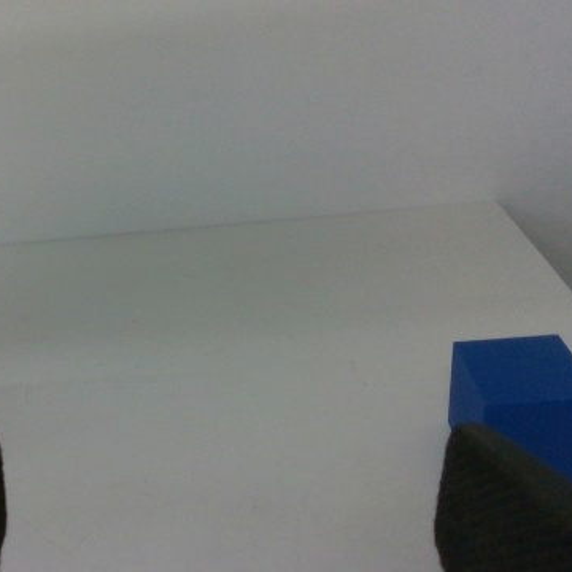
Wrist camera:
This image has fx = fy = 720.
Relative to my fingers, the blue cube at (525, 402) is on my right.
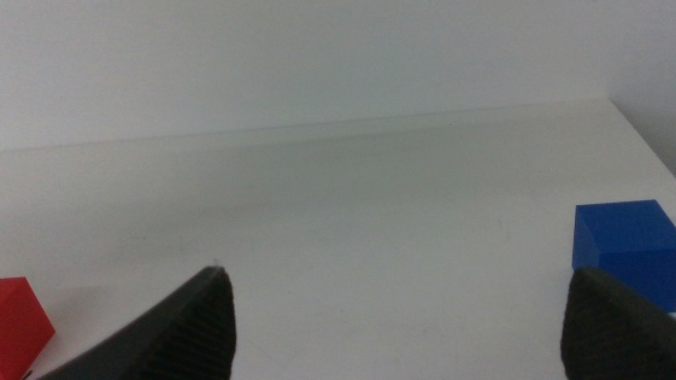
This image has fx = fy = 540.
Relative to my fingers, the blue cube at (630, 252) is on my right.
